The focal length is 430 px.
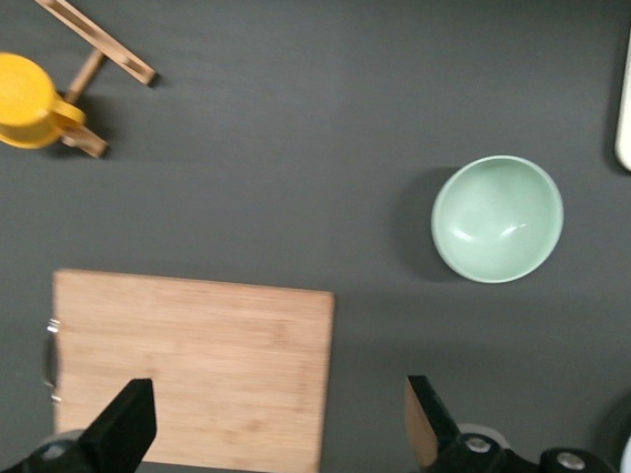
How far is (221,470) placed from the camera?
1.787ft

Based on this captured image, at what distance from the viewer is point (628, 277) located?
51.4 cm

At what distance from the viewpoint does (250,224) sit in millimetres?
507

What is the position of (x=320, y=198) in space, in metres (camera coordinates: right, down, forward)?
(0.006, -0.044, 0.503)

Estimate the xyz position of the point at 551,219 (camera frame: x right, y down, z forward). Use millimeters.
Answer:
(252, -18, 460)

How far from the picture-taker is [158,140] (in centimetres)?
49.5

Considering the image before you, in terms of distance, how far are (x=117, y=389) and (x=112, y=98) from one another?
0.350 metres

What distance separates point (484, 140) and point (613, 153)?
149mm

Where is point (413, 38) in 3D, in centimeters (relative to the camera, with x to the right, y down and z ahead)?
(10.9, -22.0, 48.0)

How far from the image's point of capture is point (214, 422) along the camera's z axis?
0.528 meters

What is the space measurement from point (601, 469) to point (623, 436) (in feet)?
1.932

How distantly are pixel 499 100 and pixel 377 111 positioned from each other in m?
0.138

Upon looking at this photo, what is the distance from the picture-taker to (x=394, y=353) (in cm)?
52.6

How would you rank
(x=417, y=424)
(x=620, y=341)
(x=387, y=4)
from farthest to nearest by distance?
(x=620, y=341), (x=387, y=4), (x=417, y=424)

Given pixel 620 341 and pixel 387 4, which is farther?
pixel 620 341

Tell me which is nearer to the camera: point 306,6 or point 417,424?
point 417,424

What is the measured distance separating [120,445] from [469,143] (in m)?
0.469

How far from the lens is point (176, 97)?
488mm

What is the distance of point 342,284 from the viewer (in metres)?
0.515

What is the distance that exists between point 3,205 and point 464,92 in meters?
0.555

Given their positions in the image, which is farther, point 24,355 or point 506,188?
point 24,355

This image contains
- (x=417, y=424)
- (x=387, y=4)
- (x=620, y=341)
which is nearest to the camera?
(x=417, y=424)

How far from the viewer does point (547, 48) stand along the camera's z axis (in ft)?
1.578
